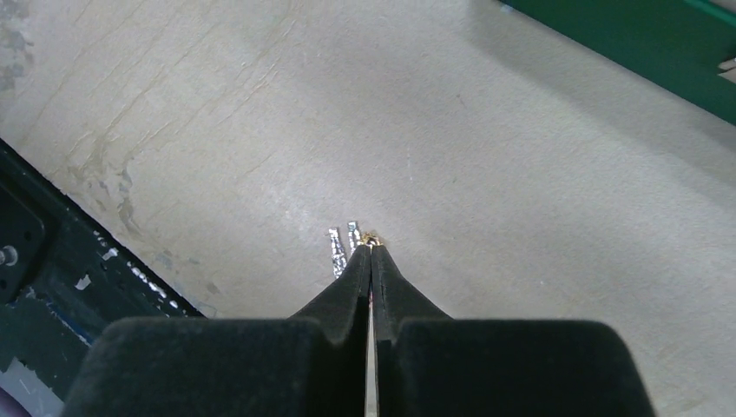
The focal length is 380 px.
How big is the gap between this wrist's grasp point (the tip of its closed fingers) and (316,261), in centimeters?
6.4

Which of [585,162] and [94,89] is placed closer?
[585,162]

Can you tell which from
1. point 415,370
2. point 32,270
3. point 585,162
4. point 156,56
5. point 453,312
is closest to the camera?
point 415,370

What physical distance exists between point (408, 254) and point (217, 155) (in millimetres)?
121

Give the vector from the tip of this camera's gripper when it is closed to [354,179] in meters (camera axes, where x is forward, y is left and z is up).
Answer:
(0.047, 0.009, 0.034)

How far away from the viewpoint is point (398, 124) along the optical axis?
18.9 centimetres

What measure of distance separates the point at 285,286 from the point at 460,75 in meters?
0.144

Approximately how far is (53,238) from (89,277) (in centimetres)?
3.6

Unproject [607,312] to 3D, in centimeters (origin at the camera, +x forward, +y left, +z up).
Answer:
(17.5, -10.9, -4.6)

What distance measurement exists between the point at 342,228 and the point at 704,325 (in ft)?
0.569

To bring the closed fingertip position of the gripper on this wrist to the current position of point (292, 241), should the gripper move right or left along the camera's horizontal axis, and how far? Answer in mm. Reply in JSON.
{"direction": "left", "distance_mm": 44}

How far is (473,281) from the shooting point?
0.188m

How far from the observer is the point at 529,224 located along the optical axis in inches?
7.06

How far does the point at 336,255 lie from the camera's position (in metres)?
0.201

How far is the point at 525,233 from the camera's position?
7.09 inches

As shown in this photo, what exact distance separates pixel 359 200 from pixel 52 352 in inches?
9.12

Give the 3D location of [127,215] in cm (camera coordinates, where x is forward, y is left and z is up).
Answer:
(23.0, 15.3, -0.1)

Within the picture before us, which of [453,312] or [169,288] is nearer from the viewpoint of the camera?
[453,312]

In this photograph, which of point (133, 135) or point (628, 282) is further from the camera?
point (133, 135)

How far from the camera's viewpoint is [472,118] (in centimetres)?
18.0

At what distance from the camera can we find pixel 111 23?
0.220 meters

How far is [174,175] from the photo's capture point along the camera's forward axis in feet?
0.723

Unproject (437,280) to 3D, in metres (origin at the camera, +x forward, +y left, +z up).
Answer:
(0.192, -0.031, -0.033)

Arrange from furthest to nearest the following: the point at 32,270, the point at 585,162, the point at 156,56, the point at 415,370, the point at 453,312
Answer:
the point at 32,270
the point at 156,56
the point at 453,312
the point at 585,162
the point at 415,370

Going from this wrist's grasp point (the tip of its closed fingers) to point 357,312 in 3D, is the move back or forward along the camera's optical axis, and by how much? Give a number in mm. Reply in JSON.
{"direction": "back", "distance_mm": 68}

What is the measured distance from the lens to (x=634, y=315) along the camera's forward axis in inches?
6.80

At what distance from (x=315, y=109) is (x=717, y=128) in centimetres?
18.2
